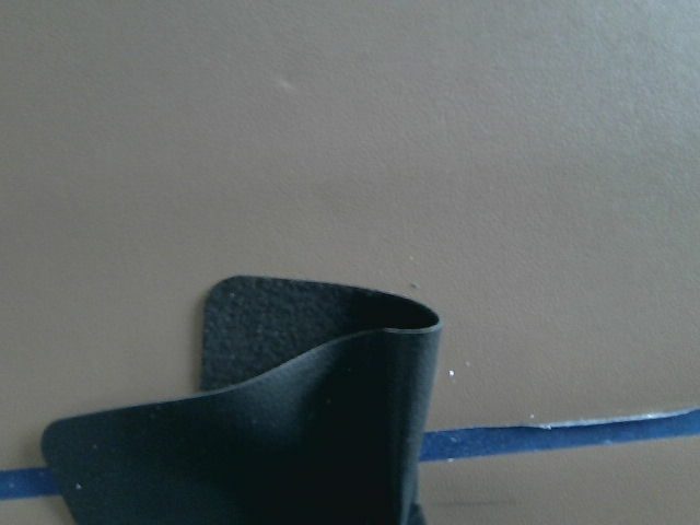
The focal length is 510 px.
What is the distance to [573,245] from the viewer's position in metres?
0.145

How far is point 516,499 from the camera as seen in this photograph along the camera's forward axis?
16.0cm

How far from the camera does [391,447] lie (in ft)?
0.478

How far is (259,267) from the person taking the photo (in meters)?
0.145

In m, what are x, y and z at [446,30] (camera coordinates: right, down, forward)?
(0.025, -0.061, 0.134)

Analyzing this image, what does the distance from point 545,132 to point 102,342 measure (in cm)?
14.0

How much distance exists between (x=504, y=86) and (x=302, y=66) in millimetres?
55

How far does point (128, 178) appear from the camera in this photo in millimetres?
139

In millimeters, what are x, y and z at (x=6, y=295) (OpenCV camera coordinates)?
(-99, 10, 145)

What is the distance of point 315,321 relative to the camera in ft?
0.478

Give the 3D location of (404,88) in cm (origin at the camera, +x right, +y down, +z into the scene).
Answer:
(1.4, -4.7, 13.7)

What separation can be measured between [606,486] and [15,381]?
18.4cm

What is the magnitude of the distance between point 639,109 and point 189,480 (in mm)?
164

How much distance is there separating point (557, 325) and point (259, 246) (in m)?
0.090

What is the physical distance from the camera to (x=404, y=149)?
0.140m

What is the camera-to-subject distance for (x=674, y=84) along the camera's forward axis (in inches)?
5.44

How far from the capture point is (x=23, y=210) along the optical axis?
0.461 ft

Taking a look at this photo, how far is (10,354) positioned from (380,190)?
11.8cm
